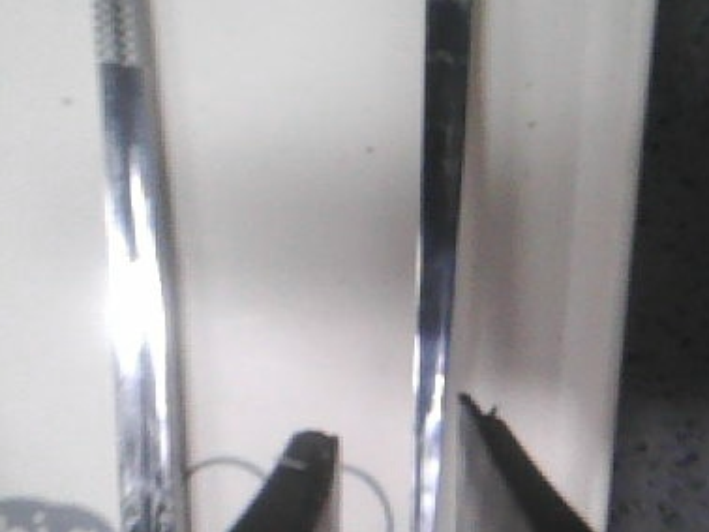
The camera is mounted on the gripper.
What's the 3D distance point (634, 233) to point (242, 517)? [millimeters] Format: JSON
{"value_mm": 100}
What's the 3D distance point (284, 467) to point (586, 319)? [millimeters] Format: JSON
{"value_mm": 82}
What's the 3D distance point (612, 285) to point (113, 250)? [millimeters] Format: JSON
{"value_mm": 93}
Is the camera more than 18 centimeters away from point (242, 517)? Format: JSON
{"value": false}
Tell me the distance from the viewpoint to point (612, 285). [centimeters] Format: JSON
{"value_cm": 16.6}
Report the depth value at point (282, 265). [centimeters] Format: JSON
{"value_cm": 17.4}
